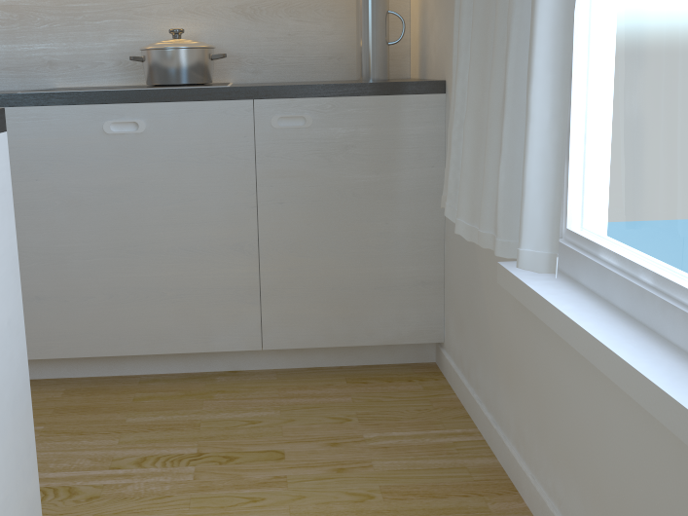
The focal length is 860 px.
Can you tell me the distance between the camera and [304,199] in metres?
2.72

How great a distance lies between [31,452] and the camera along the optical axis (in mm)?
1523

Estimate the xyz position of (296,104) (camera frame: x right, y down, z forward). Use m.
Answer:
(-0.15, -0.47, 2.65)

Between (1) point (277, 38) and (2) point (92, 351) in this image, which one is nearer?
(2) point (92, 351)

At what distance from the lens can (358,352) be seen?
2947 mm

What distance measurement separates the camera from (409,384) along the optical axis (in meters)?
2.78

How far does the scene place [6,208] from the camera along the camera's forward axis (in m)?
1.41

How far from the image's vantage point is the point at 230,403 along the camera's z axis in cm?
263

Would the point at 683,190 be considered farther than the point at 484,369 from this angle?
No

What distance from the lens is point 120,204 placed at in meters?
2.66

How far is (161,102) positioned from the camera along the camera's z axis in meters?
2.61

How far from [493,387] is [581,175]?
67cm

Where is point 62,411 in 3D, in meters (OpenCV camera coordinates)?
(-0.85, 0.47, 2.57)

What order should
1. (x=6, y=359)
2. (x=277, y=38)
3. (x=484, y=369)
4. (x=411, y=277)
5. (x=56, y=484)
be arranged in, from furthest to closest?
(x=277, y=38) > (x=411, y=277) > (x=484, y=369) > (x=56, y=484) > (x=6, y=359)

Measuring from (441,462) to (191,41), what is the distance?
164 cm

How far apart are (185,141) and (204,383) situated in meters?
0.79

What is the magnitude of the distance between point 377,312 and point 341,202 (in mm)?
383

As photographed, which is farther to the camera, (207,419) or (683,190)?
(207,419)

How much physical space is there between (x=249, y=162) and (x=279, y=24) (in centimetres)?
75

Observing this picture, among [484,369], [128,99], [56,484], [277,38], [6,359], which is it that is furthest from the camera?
[277,38]

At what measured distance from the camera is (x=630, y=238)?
1659 mm

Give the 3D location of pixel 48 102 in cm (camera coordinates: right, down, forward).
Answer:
(-90, -47, 257)

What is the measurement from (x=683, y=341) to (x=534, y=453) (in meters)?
0.66
